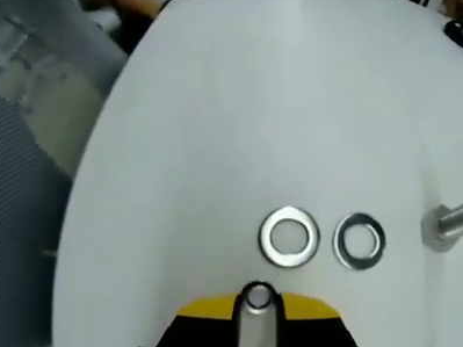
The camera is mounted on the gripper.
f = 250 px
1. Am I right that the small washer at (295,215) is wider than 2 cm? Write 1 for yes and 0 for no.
1
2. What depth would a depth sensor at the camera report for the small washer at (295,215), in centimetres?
roughly 14.3 cm
